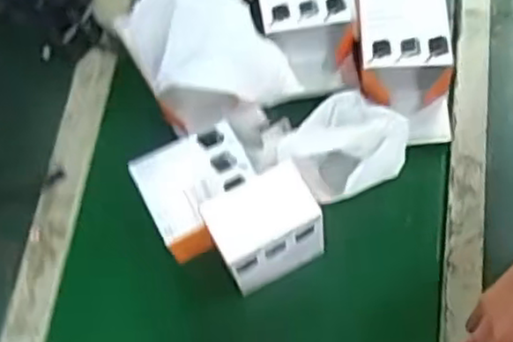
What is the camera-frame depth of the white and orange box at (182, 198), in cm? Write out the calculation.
Opposite edges: (160, 147), (210, 249)
Real span parallel to the image plane ~ 11.9 cm
Span in the image = sqrt((210 - 160)**2 + (249 - 147)**2) = 114 px
Focal length ~ 680 px
Distance from the camera = focal length * real span / span in the image = 680 * 11.9 / 114 = 71.0 cm
